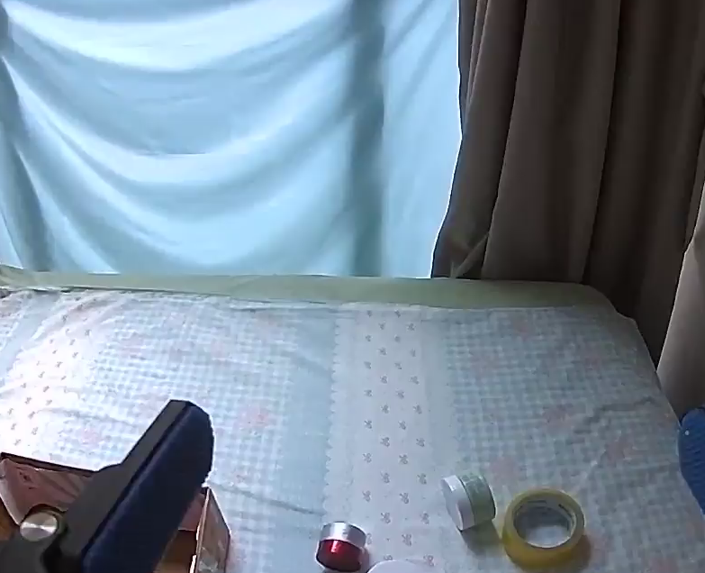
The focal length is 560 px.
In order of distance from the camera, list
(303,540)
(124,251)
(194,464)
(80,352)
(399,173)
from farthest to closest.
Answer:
(124,251) > (399,173) > (80,352) > (303,540) > (194,464)

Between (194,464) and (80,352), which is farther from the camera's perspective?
(80,352)

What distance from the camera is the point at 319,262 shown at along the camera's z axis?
1246 mm

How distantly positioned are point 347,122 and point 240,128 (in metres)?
0.22

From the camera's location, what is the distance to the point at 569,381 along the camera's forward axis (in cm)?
75.7

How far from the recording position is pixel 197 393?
789 mm

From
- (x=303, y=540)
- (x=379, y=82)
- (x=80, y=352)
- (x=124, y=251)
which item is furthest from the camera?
(x=124, y=251)

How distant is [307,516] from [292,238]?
712 mm

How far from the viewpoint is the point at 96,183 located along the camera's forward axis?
1.16m

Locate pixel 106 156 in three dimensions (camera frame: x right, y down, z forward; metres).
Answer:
(-0.561, -0.277, 1.133)

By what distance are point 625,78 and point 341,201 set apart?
0.63 m

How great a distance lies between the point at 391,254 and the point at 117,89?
708mm

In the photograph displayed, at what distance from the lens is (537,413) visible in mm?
716

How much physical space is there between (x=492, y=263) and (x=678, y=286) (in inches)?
14.39

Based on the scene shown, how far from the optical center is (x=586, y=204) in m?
0.90

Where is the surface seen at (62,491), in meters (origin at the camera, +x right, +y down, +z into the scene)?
(-0.367, 0.254, 0.586)

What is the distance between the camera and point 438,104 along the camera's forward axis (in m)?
1.04

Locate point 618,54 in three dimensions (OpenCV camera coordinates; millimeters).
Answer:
(422, -377, 766)

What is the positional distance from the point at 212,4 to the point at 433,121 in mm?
506

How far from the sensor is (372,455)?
0.69 m

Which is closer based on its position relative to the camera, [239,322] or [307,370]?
[307,370]

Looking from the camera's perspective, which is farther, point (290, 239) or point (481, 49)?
point (290, 239)

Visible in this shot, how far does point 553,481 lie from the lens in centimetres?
62.2
